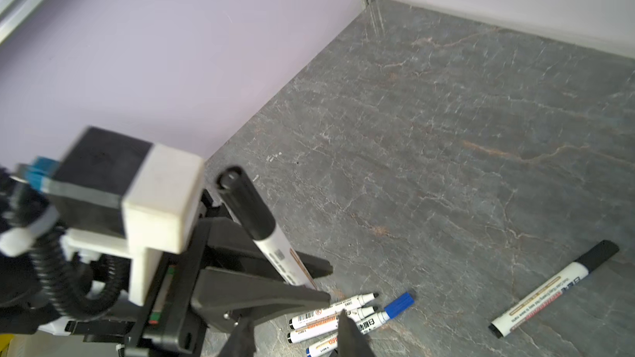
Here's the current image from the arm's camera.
To pass between the black pen cap seen at (238, 191) and the blue cap seen at (405, 300) without going around either, which side of the black pen cap seen at (238, 191) should the fingers skim past, left or right? -> right
Imagine looking back at the camera from the far side of the scene. Would the blue cap seen at (405, 300) be on your left or right compared to the black pen cap seen at (238, 191)? -> left
Starting a slow downward pan at the top of the picture, which would a viewer see before the other: the blue cap seen at (405, 300) or the black pen cap seen at (238, 191)? -> the black pen cap
